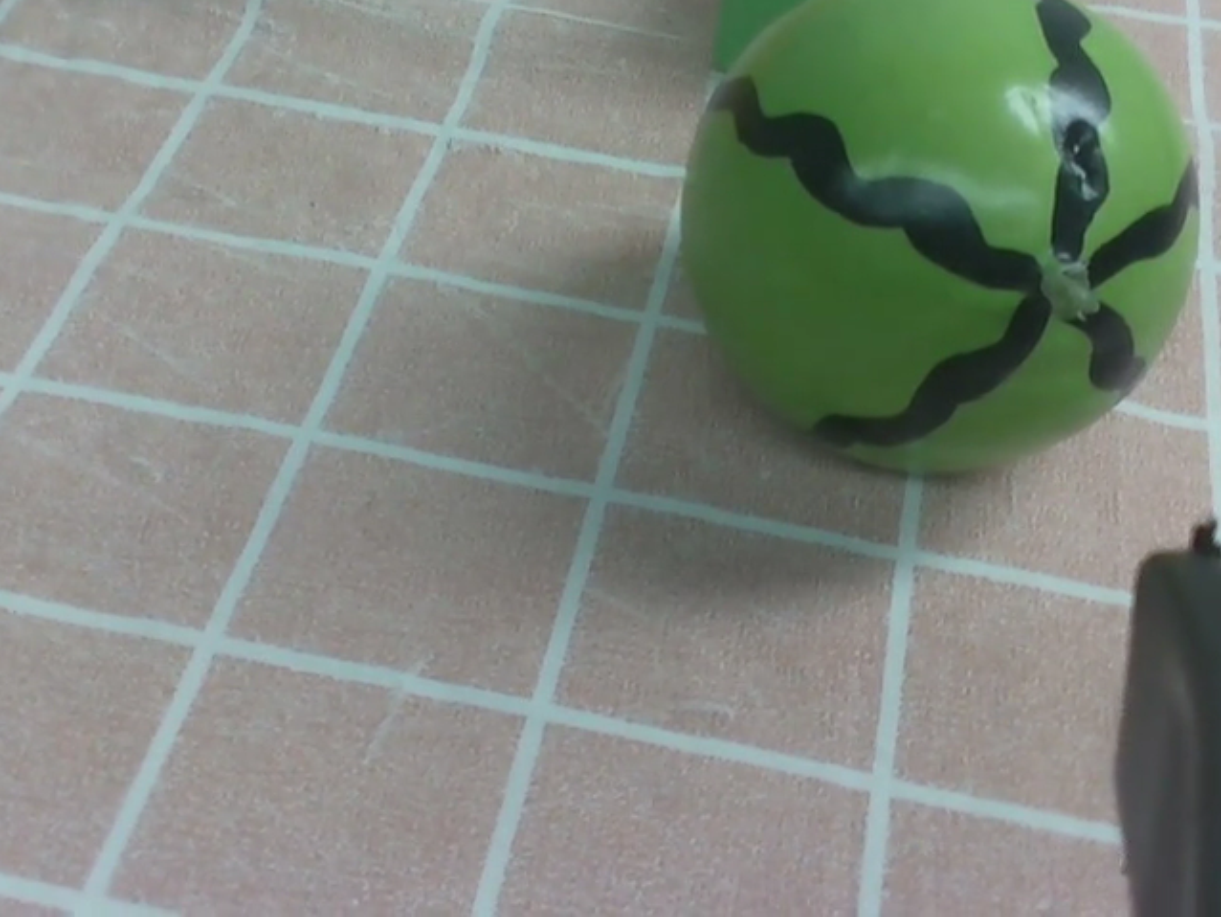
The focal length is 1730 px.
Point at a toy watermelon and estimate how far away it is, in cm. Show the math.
Location: (940, 196)
Endpoints: (719, 90), (1163, 343)
Span in the image = sqrt((1163 - 719)^2 + (343 - 90)^2) = 511 px
Real span: about 7.3 cm
Distance = focal length * real span / span in the image = 1730 * 7.3 / 511 = 24.7 cm
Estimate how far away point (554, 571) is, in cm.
26.4
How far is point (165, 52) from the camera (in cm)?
35.5
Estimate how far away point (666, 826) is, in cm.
23.4
